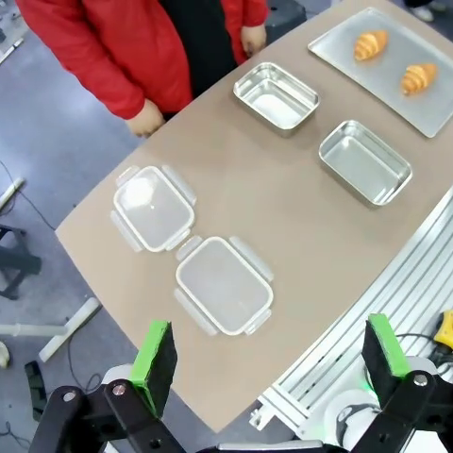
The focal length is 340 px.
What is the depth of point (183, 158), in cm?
76.0
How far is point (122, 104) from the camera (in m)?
0.67
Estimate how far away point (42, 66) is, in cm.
202.7
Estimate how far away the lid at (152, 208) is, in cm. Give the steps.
True size ≈ 13.3 cm
Edge pixels: (130, 228), (175, 189)
Size in the image = √((175 − 130)² + (228 − 189)²) = 60 px
Depth = focal length × true size ÷ size in the image = 340 × 13.3 ÷ 60 = 75.4 cm
